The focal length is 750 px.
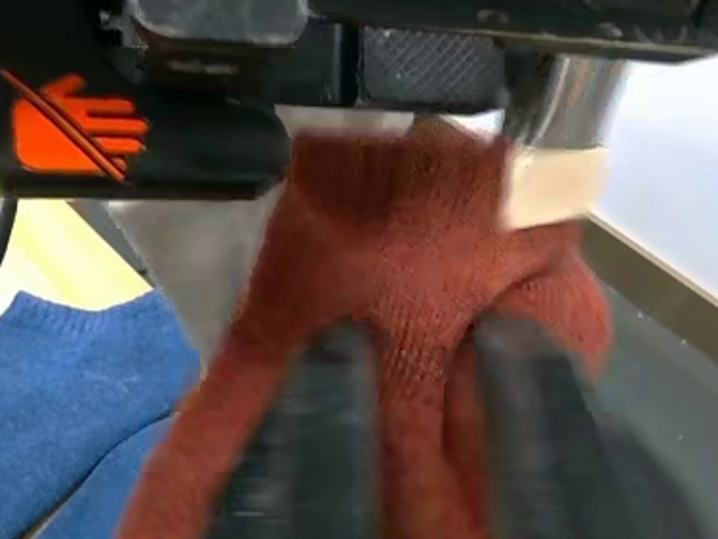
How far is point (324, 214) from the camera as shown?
0.359ft

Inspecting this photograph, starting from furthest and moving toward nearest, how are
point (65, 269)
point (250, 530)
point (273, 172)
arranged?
point (65, 269) > point (273, 172) > point (250, 530)

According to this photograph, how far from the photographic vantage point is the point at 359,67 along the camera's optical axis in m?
0.105

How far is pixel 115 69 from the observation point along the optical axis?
75 millimetres

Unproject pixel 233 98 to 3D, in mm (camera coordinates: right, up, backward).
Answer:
(-13, 18, -79)

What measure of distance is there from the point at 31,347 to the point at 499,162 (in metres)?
0.287

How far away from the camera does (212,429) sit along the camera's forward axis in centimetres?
10.5

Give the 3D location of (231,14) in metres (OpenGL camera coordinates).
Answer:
(-0.011, 0.022, -0.064)

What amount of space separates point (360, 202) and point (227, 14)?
1.88 inches

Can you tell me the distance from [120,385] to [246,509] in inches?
11.04

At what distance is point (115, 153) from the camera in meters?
0.078

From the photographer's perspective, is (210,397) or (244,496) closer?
(244,496)

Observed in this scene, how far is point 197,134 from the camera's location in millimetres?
80

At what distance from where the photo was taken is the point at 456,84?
109 mm

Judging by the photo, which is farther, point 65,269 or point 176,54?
point 65,269

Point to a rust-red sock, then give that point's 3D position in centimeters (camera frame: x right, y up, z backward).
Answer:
(400, 301), at (0.6, -0.4, -9.9)

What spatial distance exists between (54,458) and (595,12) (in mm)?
292

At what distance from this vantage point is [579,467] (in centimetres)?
6.8
